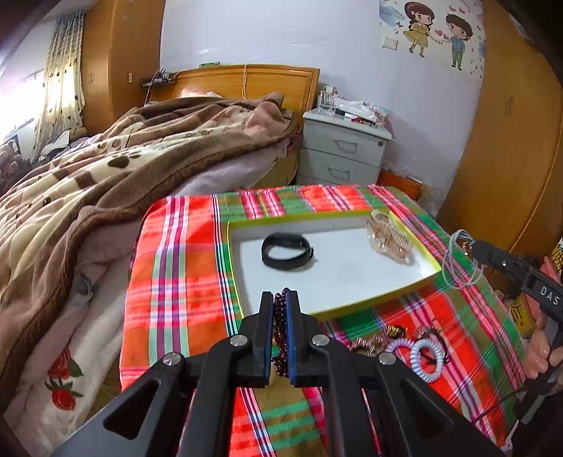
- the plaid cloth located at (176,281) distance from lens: 235 mm
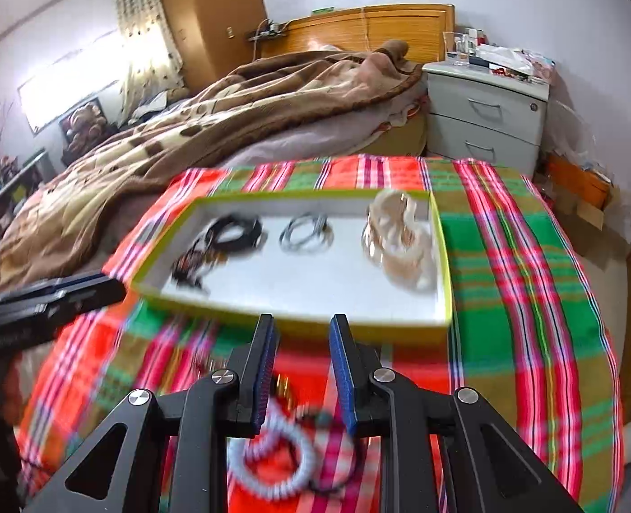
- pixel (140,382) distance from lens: 185 mm
